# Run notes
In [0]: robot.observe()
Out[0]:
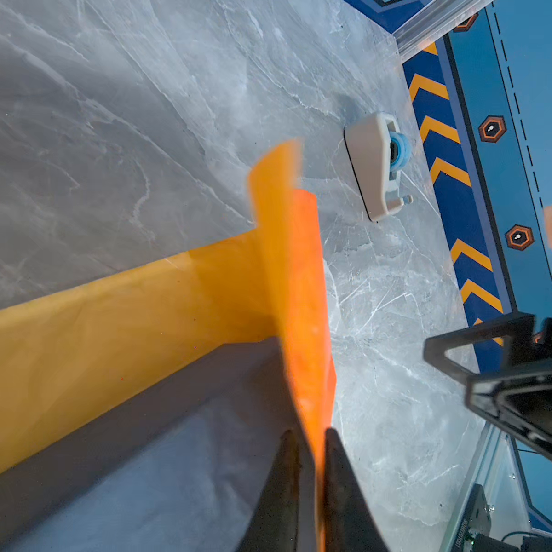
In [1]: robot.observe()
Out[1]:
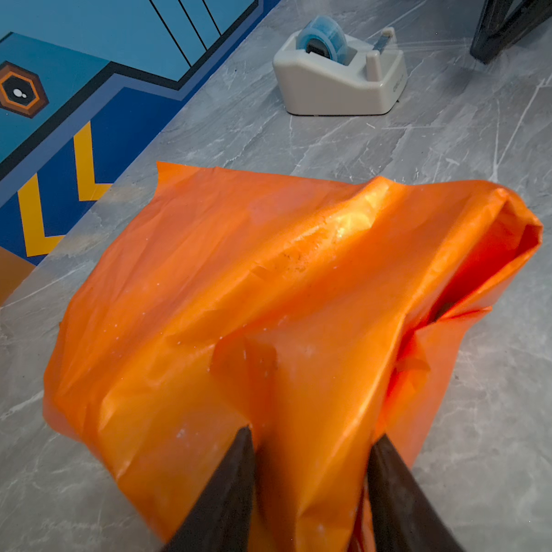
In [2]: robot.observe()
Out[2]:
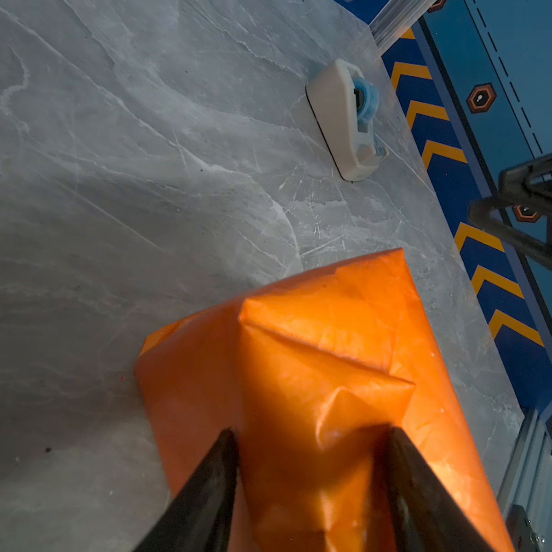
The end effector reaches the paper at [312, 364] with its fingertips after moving 0.0 in right, 1.2 in up and 0.0 in back.
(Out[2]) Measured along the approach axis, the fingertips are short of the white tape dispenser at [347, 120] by 12.3 in.
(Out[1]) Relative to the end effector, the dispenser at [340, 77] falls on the right.
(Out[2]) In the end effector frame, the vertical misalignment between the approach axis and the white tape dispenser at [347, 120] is 2.9 in up.
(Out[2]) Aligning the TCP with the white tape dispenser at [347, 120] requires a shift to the right.
